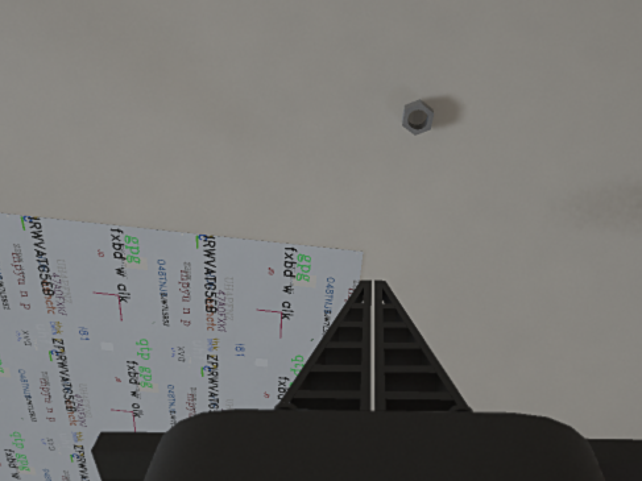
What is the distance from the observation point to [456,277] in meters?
0.22

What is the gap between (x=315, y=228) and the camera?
0.704 ft

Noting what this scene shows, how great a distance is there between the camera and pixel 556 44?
173 millimetres

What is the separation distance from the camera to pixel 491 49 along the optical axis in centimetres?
17.6

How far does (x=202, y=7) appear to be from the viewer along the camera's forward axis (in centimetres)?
17.8

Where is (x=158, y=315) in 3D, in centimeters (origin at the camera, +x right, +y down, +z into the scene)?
(-6.7, 3.1, 24.2)

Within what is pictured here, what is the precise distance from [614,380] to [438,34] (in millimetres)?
166

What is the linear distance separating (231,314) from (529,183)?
128 millimetres

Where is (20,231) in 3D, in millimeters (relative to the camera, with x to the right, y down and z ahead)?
(-116, -4, 227)

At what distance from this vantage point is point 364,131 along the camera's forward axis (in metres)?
0.19

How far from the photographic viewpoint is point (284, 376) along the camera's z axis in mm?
253

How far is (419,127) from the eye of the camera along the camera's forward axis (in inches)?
7.38

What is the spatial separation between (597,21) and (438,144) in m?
0.06

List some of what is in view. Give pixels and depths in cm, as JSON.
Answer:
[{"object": "nut", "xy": [423, 124], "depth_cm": 18.8}]
